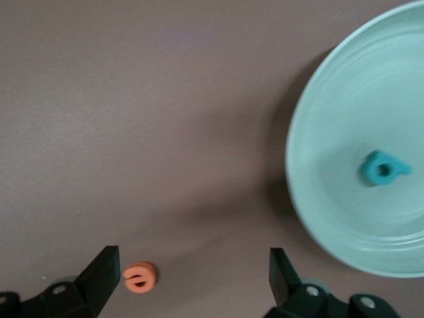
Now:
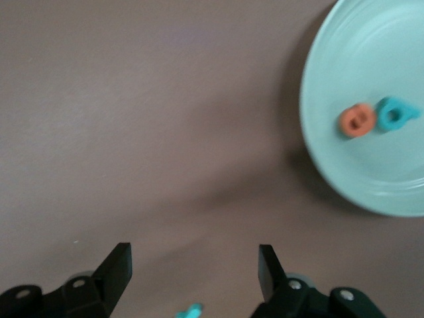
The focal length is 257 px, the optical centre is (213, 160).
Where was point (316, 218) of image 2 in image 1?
[295, 265]
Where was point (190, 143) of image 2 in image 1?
[170, 177]
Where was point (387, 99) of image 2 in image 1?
[377, 153]
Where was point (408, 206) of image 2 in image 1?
[391, 264]
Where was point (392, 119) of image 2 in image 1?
[381, 173]
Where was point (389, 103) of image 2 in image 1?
[379, 157]
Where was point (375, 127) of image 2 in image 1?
[363, 179]
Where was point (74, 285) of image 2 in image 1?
on the gripper
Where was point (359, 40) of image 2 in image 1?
[353, 90]
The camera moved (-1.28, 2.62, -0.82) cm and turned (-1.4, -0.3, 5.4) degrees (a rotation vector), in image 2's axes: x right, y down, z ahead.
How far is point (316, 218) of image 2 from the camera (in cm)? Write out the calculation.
Same point in image 1: (295, 265)
Lens distortion: small
With the camera's turn undone = (295, 265) rotated by (1.4, 0.3, -5.4) degrees = (305, 250)
Parallax in y = 250 − 218 = 32 px
Pixels from centre = 250 − 160 = 90 px
Depth = (focal length × move down − pixels from centre × move ahead) / parallax = (257 × 2.62 − 90 × (-0.82)) / 32 = (673.34 − (-73.8)) / 32 = 747.14 / 32 = 23.3 cm
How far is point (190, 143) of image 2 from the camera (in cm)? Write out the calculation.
Same point in image 1: (170, 177)
Lens distortion: small
With the camera's turn undone = (170, 177) rotated by (1.4, 0.3, -5.4) degrees = (173, 175)
Parallax in y = 175 − 143 = 32 px
Pixels from centre = 175 − 160 = 15 px
Depth = (focal length × move down − pixels from centre × move ahead) / parallax = (257 × 2.62 − 15 × (-0.82)) / 32 = (673.34 − (-12.3)) / 32 = 685.64 / 32 = 21.4 cm
